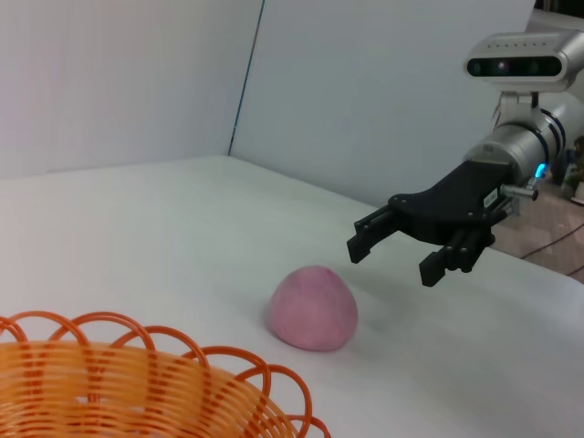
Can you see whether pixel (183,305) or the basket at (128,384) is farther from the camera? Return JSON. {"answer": "pixel (183,305)"}
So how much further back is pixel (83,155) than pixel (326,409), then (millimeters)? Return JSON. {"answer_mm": 289}
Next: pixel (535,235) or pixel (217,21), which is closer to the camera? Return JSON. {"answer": "pixel (217,21)"}
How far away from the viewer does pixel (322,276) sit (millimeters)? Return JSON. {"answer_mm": 379}
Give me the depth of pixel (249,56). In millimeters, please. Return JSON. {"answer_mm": 826}
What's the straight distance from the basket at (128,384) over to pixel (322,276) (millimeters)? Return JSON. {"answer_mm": 157}
